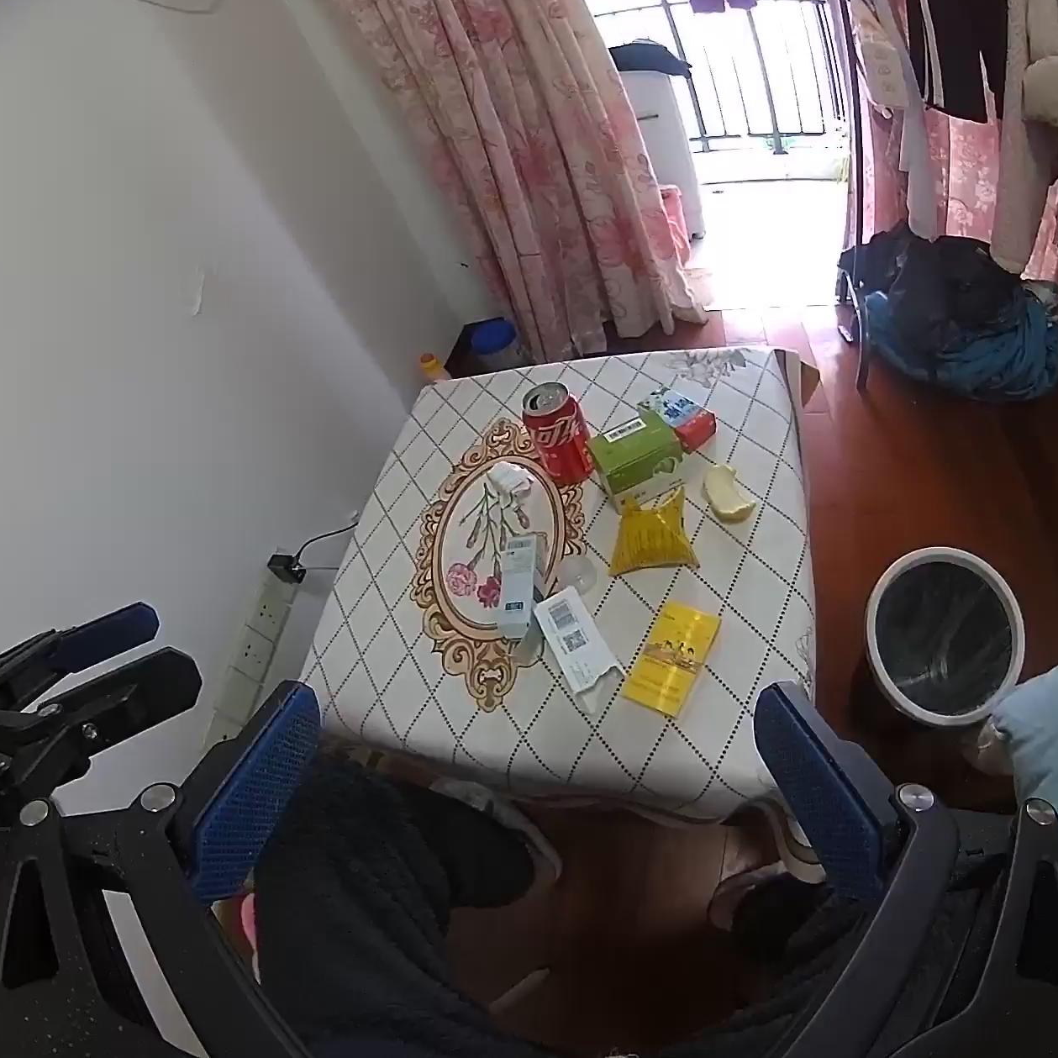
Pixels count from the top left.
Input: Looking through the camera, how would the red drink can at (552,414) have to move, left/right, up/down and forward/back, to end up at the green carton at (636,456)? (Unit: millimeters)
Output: Right by 85mm / down by 47mm / back by 18mm
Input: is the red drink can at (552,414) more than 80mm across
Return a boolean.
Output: False
